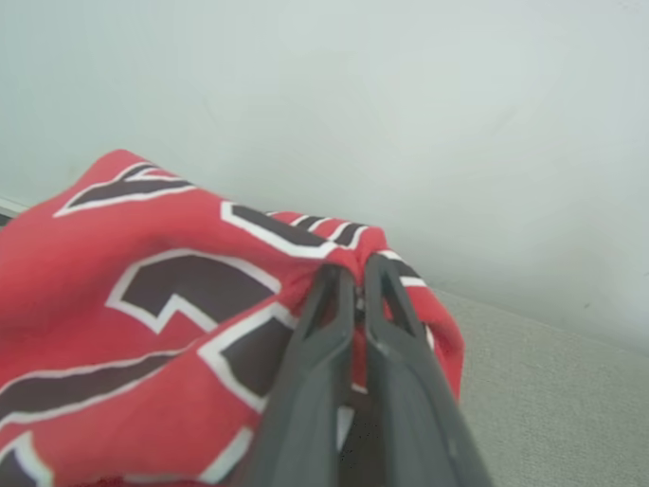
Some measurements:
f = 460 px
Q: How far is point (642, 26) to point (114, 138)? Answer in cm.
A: approximately 56.2 centimeters
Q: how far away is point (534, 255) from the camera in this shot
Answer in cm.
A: approximately 55.7 centimeters
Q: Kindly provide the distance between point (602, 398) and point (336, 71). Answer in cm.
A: approximately 40.5 centimeters
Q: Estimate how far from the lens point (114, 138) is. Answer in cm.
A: approximately 55.4 centimeters
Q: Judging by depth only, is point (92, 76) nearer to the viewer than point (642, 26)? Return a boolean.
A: false
